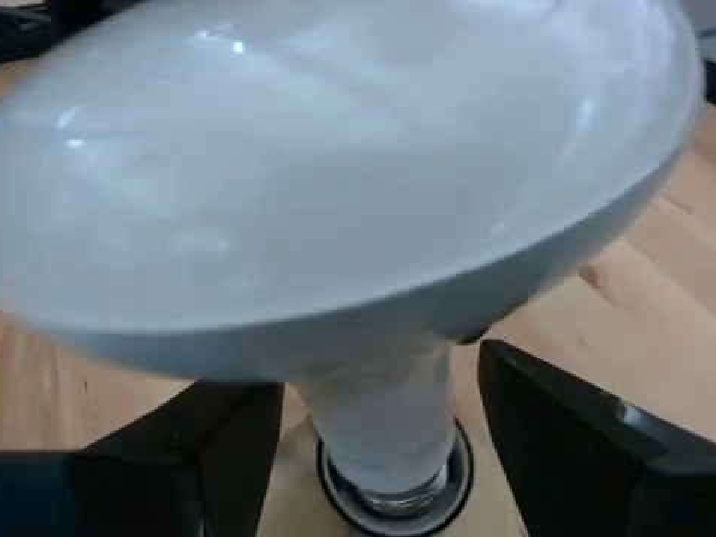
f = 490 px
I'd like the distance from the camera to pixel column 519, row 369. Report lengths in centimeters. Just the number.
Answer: 8.8
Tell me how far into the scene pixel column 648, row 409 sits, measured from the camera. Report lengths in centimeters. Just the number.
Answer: 21.7
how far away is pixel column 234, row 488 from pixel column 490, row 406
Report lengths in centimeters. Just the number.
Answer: 5.4
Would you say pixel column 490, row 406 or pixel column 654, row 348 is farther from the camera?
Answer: pixel column 654, row 348
